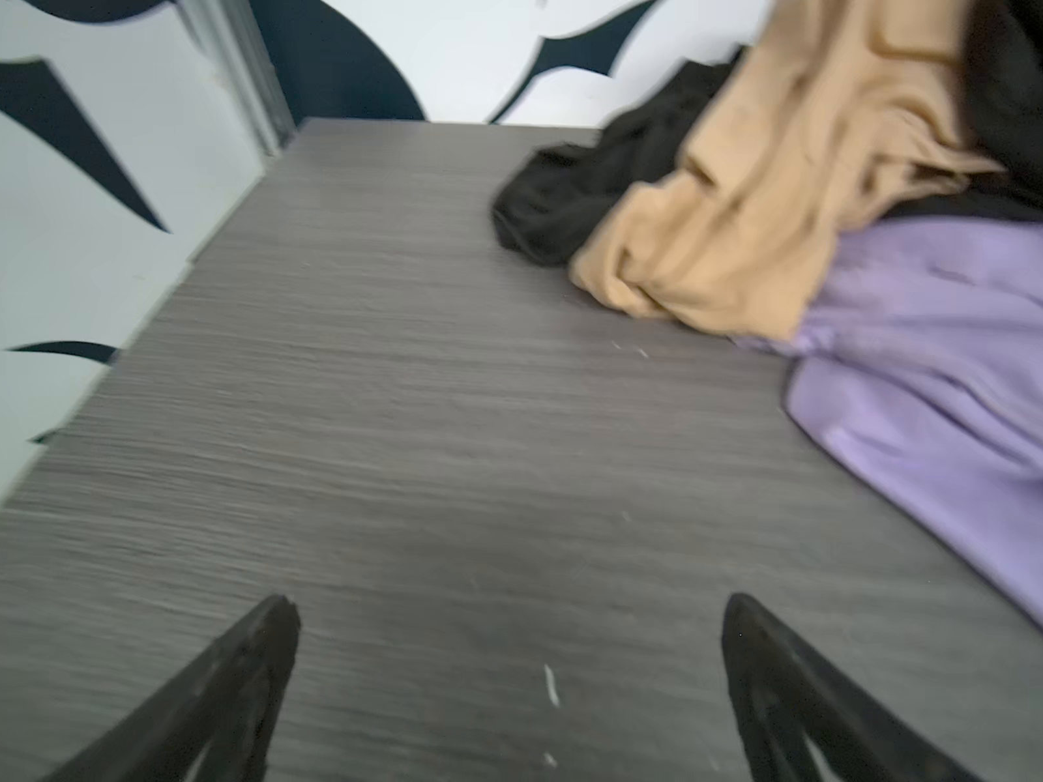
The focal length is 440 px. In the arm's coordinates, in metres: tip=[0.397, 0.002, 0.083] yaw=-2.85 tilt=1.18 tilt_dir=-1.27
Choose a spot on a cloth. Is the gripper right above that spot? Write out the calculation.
Cloth: pixel (575, 186)
Where the gripper would land: (504, 683)
Error right in the image ≈ 0.050 m
Error up in the image ≈ 0.240 m
Image right, in the arm's axes = (cos(yaw), sin(yaw)) = (cos(-2.85), sin(-2.85)) = (-0.958, -0.287)
Image up, in the arm's axes = (-sin(yaw), cos(yaw)) = (0.287, -0.958)
Move = error right * image right + error up * image up = 0.050 * (-0.958, -0.287) + 0.240 * (0.287, -0.958) = (0.021, -0.244) m
Goal = tip + move = (0.397, 0.002) + (0.021, -0.244) = (0.418, -0.242) m
Distance to move = sqrt(0.021^2 + (-0.244)^2) = 0.245 m
Lined up (within 0.02 m)? 0.245 >= 0.02, so no
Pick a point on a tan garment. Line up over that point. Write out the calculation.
Tan garment: pixel (828, 134)
Where the gripper would land: (504, 683)
Error right in the image ≈ 0.150 m
Error up in the image ≈ 0.179 m
Image right, in the arm's axes = (cos(yaw), sin(yaw)) = (cos(-2.85), sin(-2.85)) = (-0.958, -0.287)
Image up, in the arm's axes = (-sin(yaw), cos(yaw)) = (0.287, -0.958)
Move = error right * image right + error up * image up = 0.150 * (-0.958, -0.287) + 0.179 * (0.287, -0.958) = (-0.092, -0.215) m
Goal = tip + move = (0.397, 0.002) + (-0.092, -0.215) = (0.305, -0.213) m
Distance to move = sqrt((-0.092)^2 + (-0.215)^2) = 0.234 m
Lined up before moving (within 0.02 m)? 0.234 >= 0.02, so no
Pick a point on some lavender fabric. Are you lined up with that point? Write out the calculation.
Lavender fabric: pixel (954, 340)
Where the gripper would land: (504, 683)
Error right in the image ≈ 0.182 m
Error up in the image ≈ 0.098 m
Image right, in the arm's axes = (cos(yaw), sin(yaw)) = (cos(-2.85), sin(-2.85)) = (-0.958, -0.287)
Image up, in the arm's axes = (-sin(yaw), cos(yaw)) = (0.287, -0.958)
Move = error right * image right + error up * image up = 0.182 * (-0.958, -0.287) + 0.098 * (0.287, -0.958) = (-0.146, -0.146) m
Goal = tip + move = (0.397, 0.002) + (-0.146, -0.146) = (0.251, -0.144) m
Distance to move = sqrt((-0.146)^2 + (-0.146)^2) = 0.206 m
Lined up (within 0.02 m)? 0.206 >= 0.02, so no
